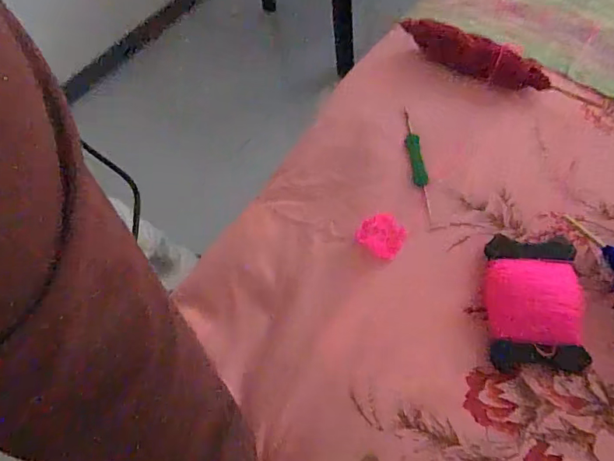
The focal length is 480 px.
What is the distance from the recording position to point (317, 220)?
0.543m

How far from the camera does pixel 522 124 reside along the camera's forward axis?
1.749ft

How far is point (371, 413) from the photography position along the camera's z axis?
0.430m

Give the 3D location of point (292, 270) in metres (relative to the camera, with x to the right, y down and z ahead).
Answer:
(-0.016, 0.043, 0.516)

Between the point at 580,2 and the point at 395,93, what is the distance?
0.957ft

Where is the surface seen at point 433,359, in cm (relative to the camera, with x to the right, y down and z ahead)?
(11.8, 12.1, 44.7)

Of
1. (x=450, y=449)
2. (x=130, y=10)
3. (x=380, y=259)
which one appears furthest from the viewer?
(x=130, y=10)

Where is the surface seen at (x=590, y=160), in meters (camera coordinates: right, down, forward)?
(0.306, -0.076, 0.514)

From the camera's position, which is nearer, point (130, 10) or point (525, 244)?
point (525, 244)

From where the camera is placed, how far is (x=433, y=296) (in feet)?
1.550

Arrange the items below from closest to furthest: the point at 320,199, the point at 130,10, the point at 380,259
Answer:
the point at 380,259
the point at 320,199
the point at 130,10

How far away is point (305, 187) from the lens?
22.63 inches

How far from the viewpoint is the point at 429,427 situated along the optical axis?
1.363 ft

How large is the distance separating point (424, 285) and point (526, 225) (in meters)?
0.122

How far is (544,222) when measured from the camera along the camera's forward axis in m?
0.486

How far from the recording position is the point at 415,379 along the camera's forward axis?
440 mm

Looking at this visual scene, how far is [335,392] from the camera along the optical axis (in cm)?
44.6

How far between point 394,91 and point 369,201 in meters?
0.148

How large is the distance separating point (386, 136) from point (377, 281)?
0.586 ft

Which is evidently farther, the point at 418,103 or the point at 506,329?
the point at 418,103

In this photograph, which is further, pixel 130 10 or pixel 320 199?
pixel 130 10

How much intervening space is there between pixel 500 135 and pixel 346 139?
0.175 metres

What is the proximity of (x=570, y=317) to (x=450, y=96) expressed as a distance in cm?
27.7
